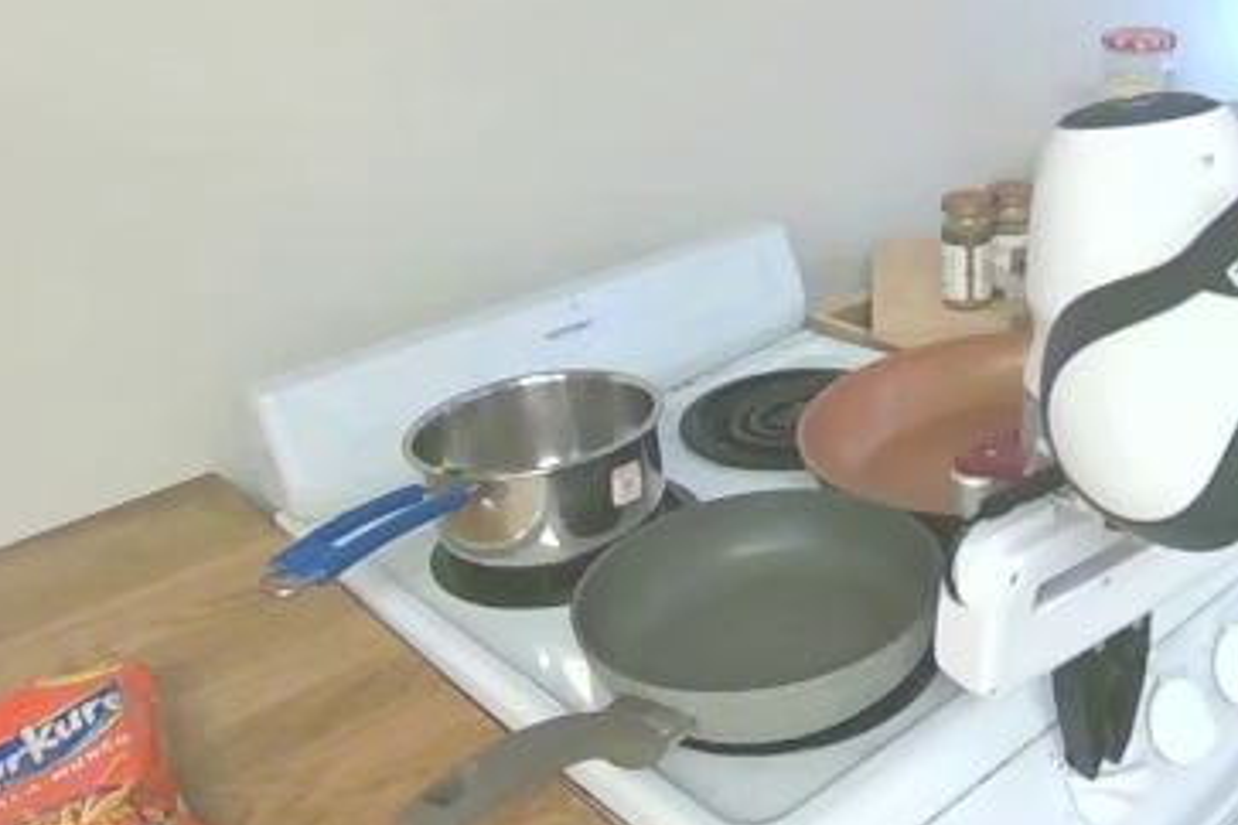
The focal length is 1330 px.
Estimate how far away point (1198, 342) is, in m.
0.428
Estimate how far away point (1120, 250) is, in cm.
54.2
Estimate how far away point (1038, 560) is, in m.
0.583
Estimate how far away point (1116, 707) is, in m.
0.674
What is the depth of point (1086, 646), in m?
0.639
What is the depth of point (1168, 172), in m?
0.529
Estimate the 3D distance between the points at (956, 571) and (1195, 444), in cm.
16.8
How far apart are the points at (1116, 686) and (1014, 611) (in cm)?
12.1
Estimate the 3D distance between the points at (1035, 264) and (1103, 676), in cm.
21.9
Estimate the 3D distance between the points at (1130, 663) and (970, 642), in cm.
12.5
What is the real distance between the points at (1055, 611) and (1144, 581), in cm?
6.2
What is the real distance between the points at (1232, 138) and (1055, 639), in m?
0.238
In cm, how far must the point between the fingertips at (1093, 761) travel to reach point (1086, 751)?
2.0
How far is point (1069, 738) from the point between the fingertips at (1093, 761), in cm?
2.2
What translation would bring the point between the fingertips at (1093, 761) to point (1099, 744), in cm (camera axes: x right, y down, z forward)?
-0.1, -1.6, -2.3
